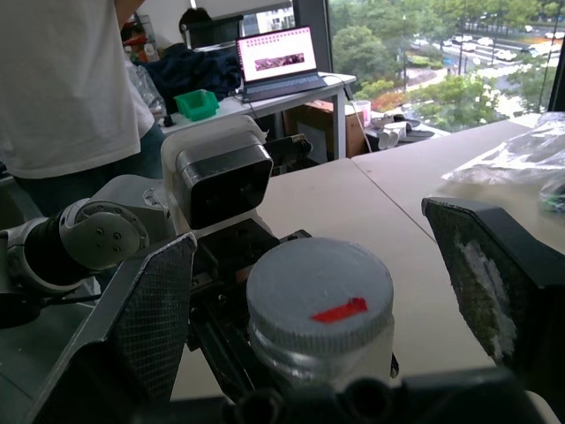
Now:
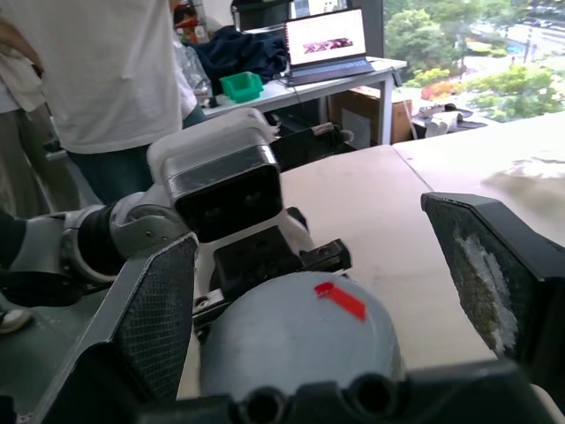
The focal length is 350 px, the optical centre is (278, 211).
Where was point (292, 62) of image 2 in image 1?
[246, 78]
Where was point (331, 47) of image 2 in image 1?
[283, 63]
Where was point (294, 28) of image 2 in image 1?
[246, 46]
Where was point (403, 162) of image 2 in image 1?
[364, 175]
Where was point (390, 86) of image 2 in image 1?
[342, 99]
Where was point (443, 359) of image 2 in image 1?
[422, 365]
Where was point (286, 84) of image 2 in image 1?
[241, 100]
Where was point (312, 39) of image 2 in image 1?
[264, 56]
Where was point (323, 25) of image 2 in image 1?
[274, 42]
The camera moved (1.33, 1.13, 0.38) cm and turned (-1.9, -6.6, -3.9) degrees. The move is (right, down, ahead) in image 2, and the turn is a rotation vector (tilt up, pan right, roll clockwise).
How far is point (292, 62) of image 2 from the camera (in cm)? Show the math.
Same point in image 1: (246, 78)
Lens distortion: small
With the camera's turn undone = (246, 78) rotated by (1.9, 6.6, 3.9) degrees = (296, 64)
Disparity in x = 296 - 292 = 4 px, too small to triangulate
Depth: about 139.6 cm
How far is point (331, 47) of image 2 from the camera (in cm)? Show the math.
Same point in image 1: (283, 63)
Lens distortion: small
With the camera's turn undone = (283, 63) rotated by (1.9, 6.6, 3.9) degrees = (335, 50)
Disparity in x = 335 - 331 = 4 px, too small to triangulate
Depth: about 139.9 cm
